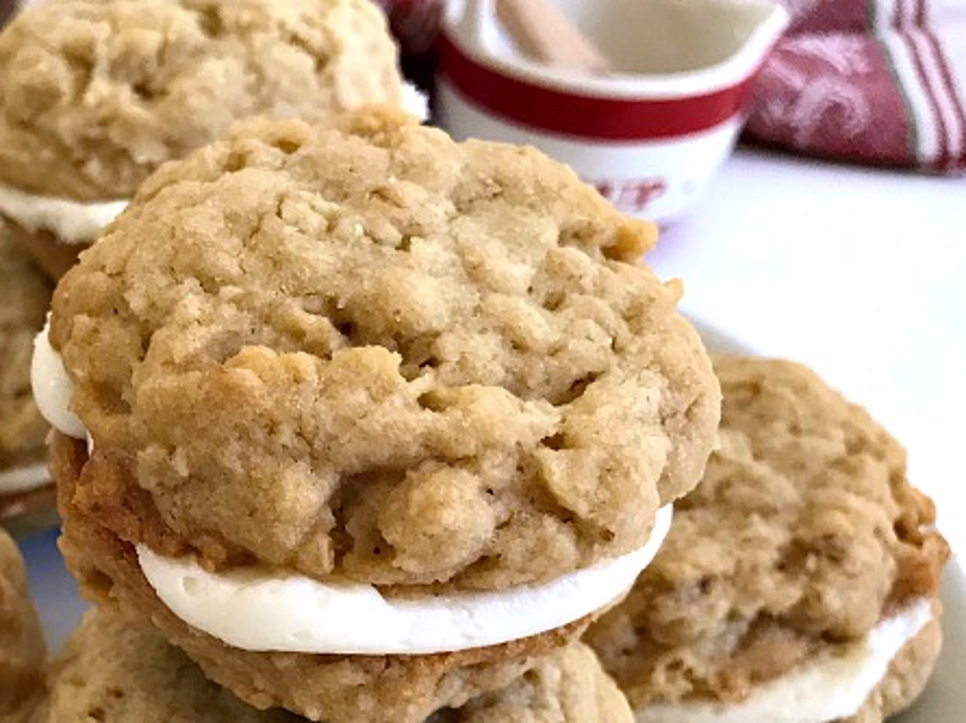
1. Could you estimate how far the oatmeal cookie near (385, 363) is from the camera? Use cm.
23.4
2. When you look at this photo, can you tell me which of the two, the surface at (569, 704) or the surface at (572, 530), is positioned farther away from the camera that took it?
surface at (569, 704)
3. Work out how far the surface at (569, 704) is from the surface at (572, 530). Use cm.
4.2
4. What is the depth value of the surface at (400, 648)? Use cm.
23.5
